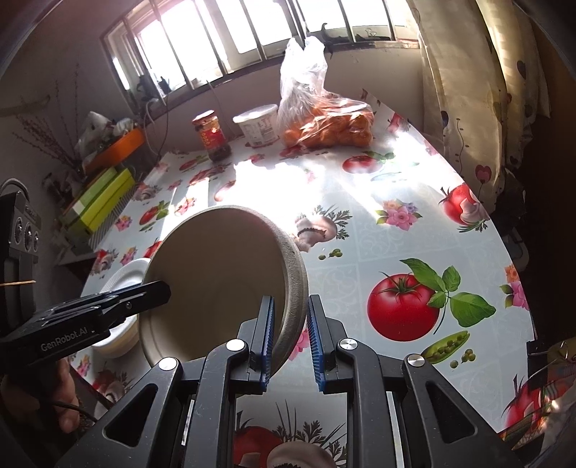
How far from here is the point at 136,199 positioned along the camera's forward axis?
537mm

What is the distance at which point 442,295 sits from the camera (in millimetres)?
166

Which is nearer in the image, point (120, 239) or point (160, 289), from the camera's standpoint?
point (160, 289)

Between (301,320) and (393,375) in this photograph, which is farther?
(301,320)

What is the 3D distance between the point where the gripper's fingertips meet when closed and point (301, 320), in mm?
29

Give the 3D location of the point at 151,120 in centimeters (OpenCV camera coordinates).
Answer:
(-53.9, -49.2, 65.1)

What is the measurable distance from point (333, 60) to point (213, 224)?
646 millimetres

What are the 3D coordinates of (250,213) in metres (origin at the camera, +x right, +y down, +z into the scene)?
(-0.024, -0.021, 0.144)

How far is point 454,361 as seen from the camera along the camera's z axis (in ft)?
0.404

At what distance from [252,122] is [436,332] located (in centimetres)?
53.3

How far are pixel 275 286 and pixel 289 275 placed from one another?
0.044 m

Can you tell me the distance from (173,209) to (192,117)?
44.3 centimetres

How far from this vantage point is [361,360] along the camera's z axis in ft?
0.223

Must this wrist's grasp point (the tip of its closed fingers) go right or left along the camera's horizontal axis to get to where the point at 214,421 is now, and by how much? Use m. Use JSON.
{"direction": "left", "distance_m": 0.021}

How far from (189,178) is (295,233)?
0.415 metres

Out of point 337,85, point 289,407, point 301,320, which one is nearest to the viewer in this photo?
point 301,320

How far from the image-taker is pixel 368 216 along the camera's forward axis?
260 millimetres

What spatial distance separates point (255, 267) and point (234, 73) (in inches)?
27.91

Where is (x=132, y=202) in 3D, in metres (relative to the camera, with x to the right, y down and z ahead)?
(-0.454, -0.123, 0.525)

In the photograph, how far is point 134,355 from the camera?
21.4 cm

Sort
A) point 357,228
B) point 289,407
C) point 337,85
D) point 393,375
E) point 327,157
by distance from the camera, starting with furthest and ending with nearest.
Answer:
point 337,85
point 327,157
point 357,228
point 289,407
point 393,375

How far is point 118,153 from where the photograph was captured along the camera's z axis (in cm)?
58.6

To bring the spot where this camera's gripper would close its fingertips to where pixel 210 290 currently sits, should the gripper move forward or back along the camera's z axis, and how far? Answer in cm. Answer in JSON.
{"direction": "forward", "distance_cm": 4.5}

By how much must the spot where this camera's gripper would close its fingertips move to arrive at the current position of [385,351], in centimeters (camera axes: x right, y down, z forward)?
(7.9, 5.1, 2.5)

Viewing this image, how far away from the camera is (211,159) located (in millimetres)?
560

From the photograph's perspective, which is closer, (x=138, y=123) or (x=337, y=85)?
(x=337, y=85)

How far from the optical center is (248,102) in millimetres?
610
